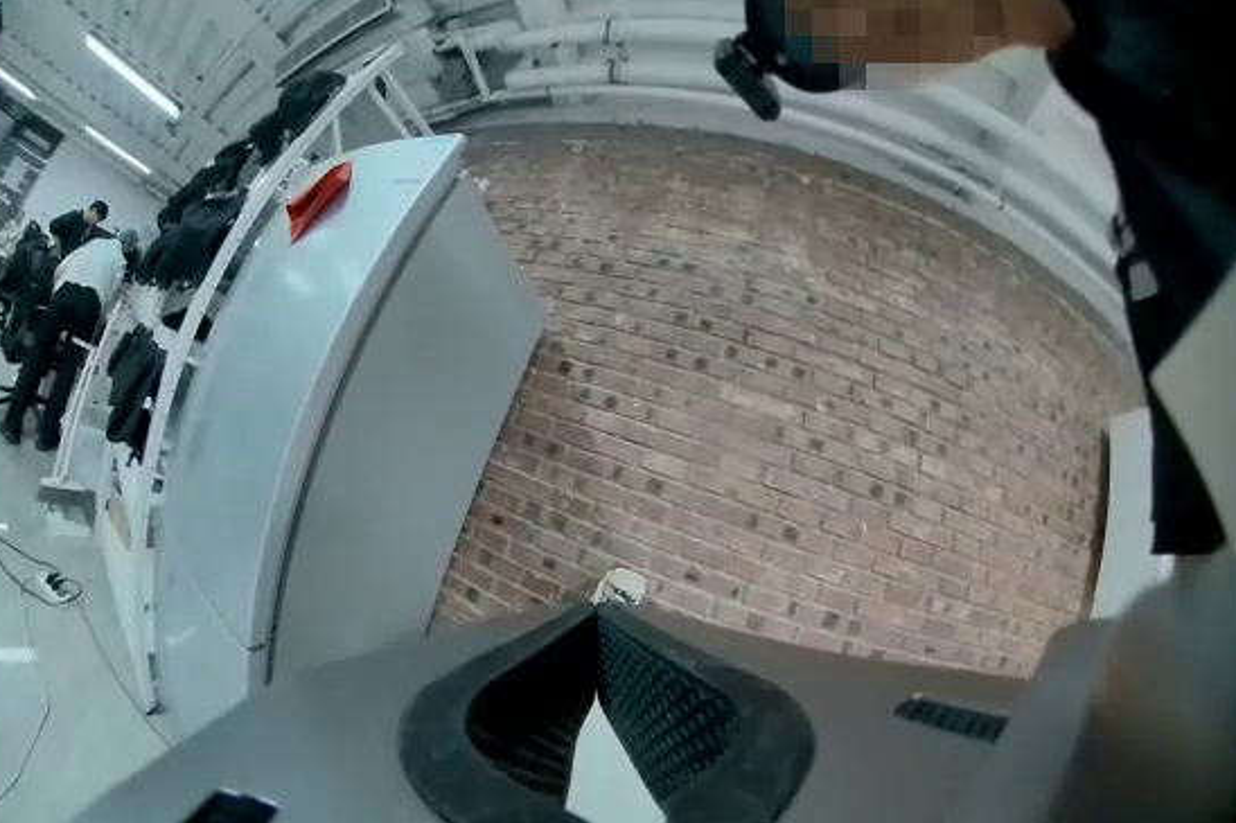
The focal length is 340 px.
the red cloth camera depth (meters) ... 0.419
